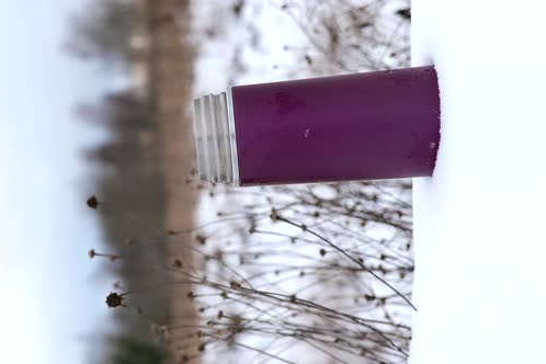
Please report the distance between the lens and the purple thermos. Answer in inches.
Around 24.5 inches.
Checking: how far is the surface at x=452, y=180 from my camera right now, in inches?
It's about 24.2 inches away.
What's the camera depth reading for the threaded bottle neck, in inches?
It's roughly 25.3 inches from the lens.
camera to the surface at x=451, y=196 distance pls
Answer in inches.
About 24.3 inches from the camera.
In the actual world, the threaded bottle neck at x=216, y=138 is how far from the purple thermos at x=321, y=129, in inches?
Straight line: 2.9 inches.
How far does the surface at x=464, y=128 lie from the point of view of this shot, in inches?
I'd say 23.4 inches.
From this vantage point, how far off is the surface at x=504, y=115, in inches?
It's 21.8 inches away.
